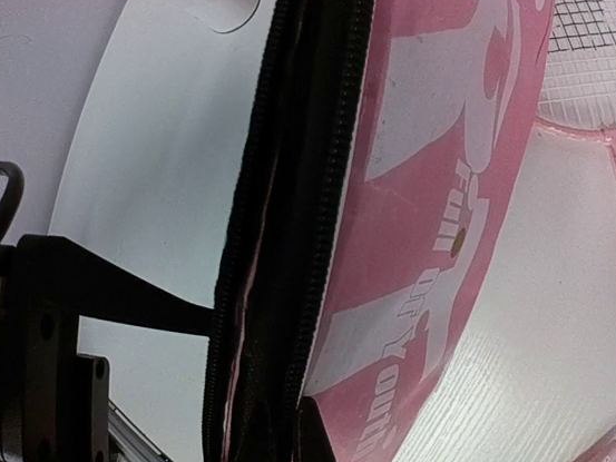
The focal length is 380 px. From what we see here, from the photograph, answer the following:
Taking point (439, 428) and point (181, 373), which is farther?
point (181, 373)

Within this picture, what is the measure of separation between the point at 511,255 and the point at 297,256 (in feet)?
0.65

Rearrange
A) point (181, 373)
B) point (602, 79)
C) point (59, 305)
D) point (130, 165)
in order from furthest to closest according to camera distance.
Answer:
point (130, 165), point (181, 373), point (602, 79), point (59, 305)

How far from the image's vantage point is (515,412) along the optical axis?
0.699 feet

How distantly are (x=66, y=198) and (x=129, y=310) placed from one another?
456mm

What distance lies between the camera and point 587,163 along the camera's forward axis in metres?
0.20

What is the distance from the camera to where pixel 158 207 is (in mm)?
364

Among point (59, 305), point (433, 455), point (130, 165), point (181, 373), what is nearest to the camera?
point (59, 305)

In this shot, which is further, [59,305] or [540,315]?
[540,315]

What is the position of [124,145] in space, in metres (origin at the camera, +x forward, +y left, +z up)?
(0.398, 0.211, 0.099)

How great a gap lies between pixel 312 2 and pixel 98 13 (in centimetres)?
51.8

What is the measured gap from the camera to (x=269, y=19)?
0.32 meters

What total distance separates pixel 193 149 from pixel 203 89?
6.2 cm

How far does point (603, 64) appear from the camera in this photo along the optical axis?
7.59 inches

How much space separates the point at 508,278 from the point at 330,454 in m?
0.20

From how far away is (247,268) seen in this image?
0.09m

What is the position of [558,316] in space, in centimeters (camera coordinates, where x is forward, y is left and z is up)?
(20.7, -16.2, -5.5)

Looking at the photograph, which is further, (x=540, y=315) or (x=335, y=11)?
(x=540, y=315)

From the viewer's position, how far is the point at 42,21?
35.5 cm

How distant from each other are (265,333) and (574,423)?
0.24 metres

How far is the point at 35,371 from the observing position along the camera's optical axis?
0.08 meters

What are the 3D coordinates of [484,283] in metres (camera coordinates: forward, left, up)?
(0.231, -0.115, -0.034)

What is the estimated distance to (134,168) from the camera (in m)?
0.39
